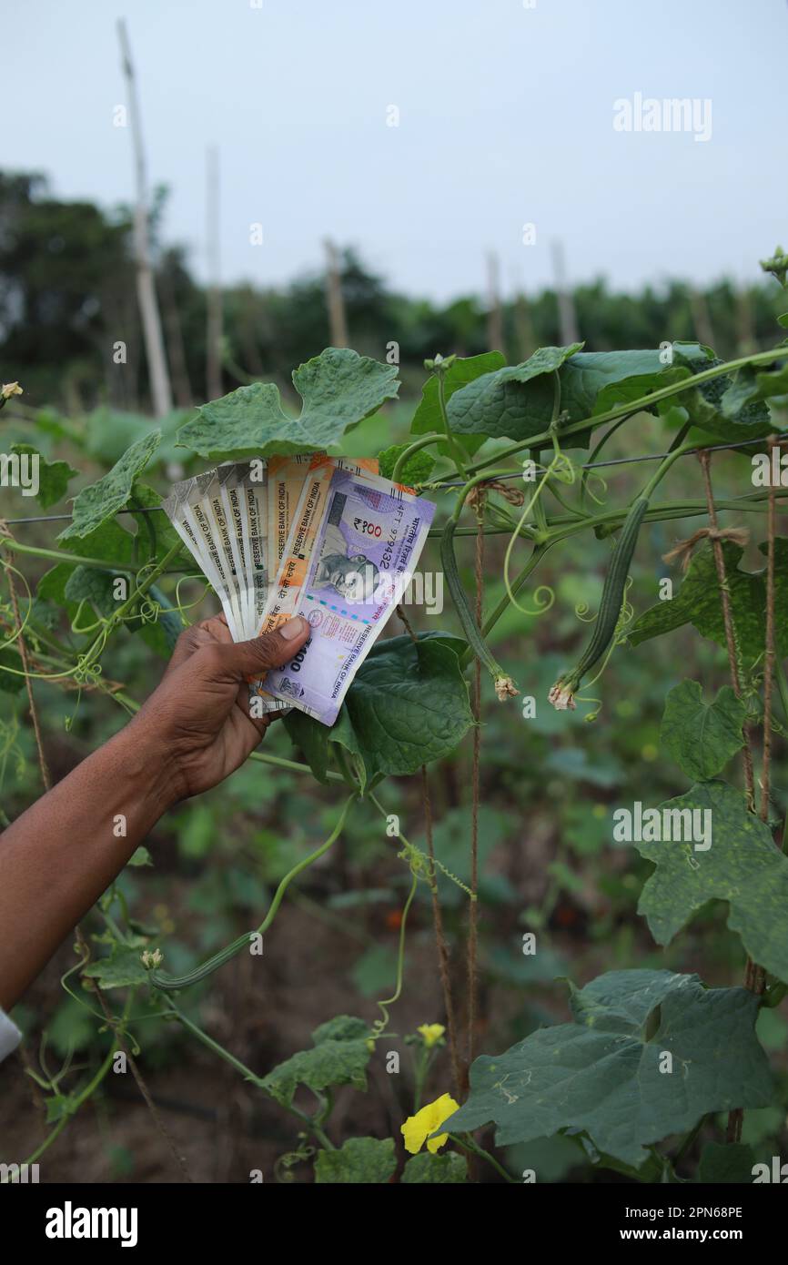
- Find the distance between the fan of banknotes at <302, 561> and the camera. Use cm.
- 77.4 cm
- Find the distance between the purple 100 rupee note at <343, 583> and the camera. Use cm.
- 77.3 cm
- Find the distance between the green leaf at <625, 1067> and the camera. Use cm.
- 73.5 cm
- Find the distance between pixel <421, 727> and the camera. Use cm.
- 77.1 cm
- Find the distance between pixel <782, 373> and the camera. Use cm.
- 64.9 cm
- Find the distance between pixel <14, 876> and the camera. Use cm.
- 73.3 cm
